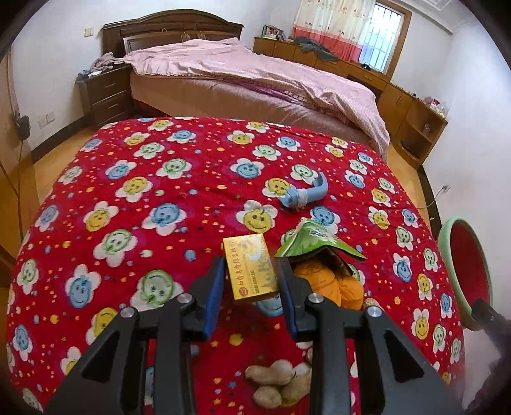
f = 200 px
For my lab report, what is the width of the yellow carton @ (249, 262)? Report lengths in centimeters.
2.6 cm
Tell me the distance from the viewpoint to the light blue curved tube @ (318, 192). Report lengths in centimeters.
20.1 cm
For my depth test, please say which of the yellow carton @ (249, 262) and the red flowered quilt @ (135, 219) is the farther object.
The red flowered quilt
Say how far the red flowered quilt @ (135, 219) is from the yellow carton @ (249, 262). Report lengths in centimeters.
11.8 cm
